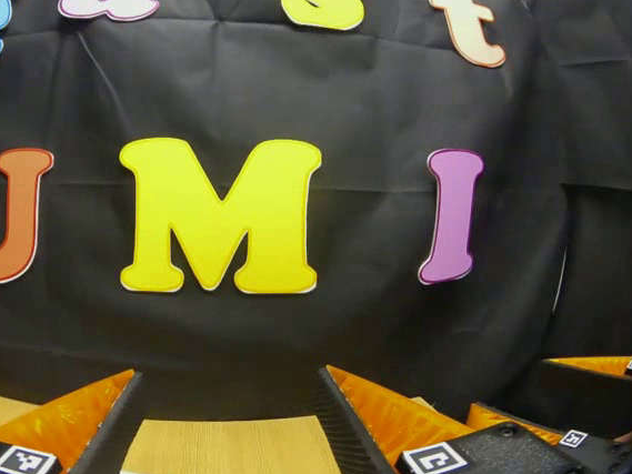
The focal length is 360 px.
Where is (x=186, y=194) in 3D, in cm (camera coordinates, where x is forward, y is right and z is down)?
(55.3, -21.5, -8.0)

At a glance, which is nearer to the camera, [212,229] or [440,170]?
[212,229]

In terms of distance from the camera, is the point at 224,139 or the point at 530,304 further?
the point at 530,304

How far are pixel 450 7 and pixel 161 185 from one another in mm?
834

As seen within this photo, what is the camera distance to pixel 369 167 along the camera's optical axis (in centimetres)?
64.8

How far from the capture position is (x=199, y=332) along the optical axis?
581mm

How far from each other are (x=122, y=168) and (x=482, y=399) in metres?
1.090

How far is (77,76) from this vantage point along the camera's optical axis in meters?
0.466

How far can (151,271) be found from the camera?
0.546m

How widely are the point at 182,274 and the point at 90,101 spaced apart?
1.295 feet

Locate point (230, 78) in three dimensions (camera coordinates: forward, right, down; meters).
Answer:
(0.555, -0.140, -0.323)

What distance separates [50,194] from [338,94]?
0.571m

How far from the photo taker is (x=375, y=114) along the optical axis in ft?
2.113

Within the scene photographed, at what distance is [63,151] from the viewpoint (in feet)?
1.568

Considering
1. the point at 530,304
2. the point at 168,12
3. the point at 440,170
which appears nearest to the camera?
the point at 168,12

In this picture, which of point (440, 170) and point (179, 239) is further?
point (440, 170)

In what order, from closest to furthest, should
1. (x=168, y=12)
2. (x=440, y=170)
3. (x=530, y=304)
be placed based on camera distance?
1. (x=168, y=12)
2. (x=440, y=170)
3. (x=530, y=304)

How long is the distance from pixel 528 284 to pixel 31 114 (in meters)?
1.200

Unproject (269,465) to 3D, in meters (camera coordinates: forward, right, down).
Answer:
(0.505, -0.054, 0.467)

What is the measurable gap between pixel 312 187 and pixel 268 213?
96 mm

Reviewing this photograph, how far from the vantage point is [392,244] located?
0.676m

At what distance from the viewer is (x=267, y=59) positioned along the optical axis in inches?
22.50

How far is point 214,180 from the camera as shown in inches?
22.28
